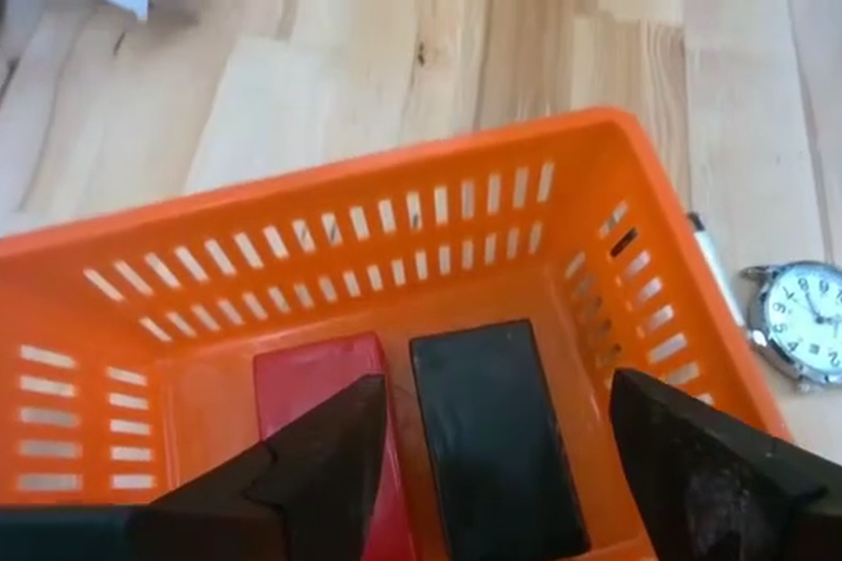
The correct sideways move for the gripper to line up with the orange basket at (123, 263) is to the left.
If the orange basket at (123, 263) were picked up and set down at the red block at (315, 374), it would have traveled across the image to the right.
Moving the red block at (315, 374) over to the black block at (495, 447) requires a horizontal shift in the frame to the right.
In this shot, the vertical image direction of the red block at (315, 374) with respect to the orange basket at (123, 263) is down.
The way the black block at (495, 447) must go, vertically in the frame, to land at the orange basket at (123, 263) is up.
